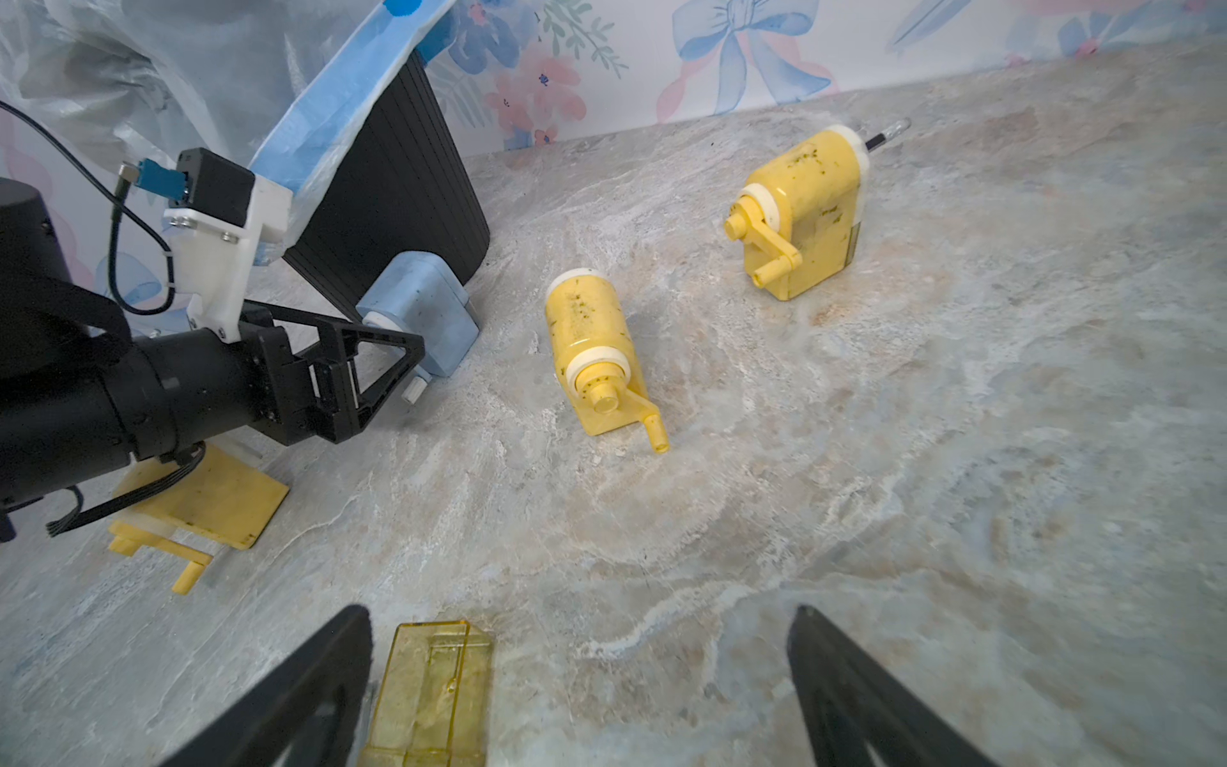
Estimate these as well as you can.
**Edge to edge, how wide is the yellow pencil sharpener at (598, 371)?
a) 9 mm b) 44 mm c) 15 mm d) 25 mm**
b) 44 mm

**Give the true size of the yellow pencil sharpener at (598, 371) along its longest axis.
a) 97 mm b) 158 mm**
a) 97 mm

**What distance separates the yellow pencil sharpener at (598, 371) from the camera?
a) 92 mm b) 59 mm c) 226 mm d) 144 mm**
c) 226 mm

